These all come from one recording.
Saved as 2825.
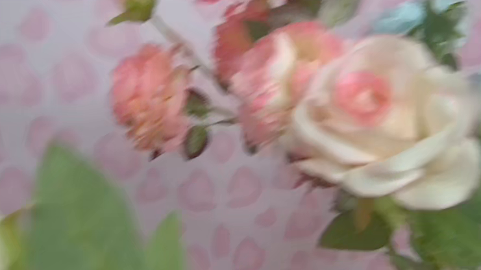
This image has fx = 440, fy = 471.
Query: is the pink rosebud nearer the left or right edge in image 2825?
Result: left
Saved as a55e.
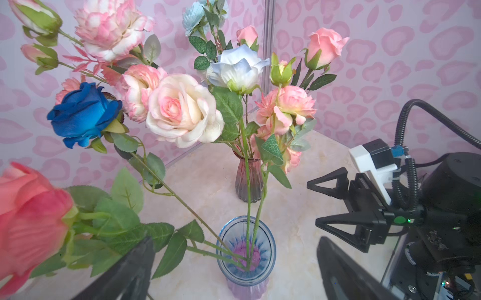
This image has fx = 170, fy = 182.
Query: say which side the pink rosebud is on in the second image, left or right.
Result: right
